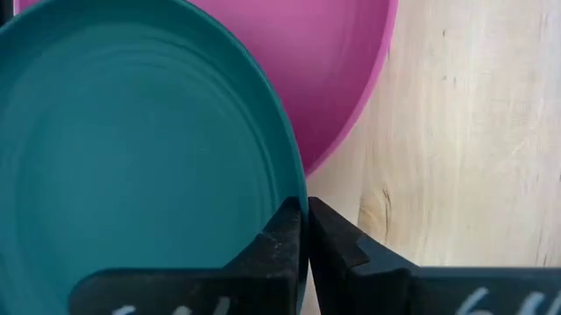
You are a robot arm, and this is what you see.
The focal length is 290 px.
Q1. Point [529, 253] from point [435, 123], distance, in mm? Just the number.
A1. 74

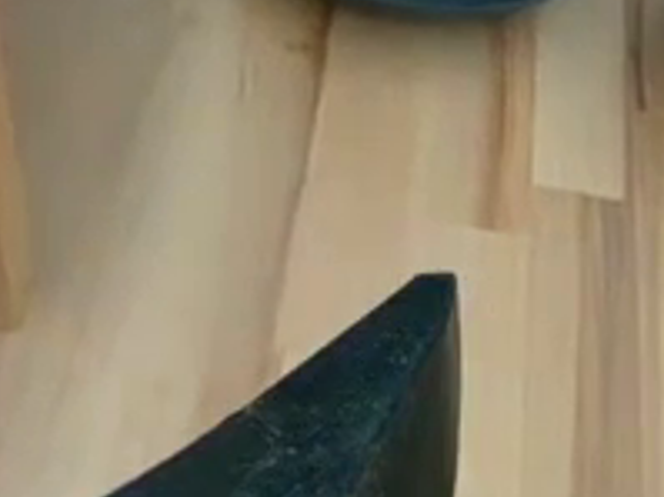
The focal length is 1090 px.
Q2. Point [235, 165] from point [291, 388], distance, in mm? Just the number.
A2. 358

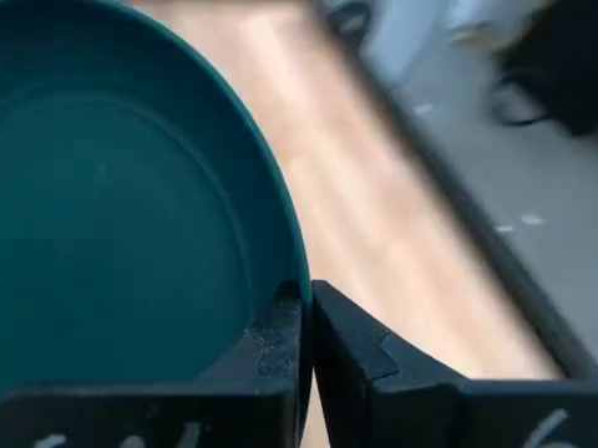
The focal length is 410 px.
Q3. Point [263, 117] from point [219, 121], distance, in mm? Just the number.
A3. 360

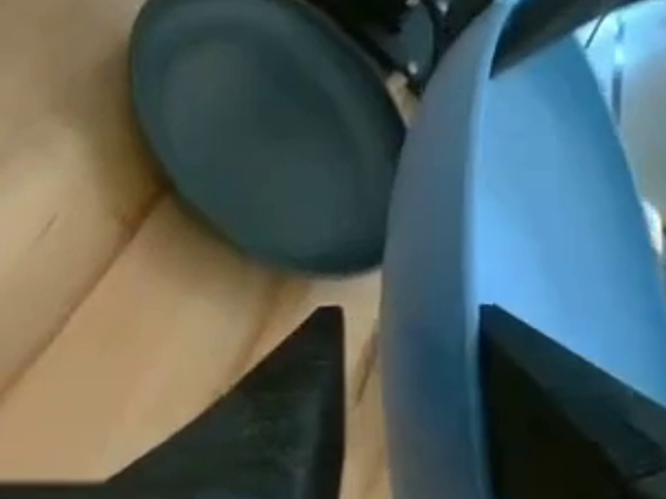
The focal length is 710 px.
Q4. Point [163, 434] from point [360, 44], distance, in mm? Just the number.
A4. 316

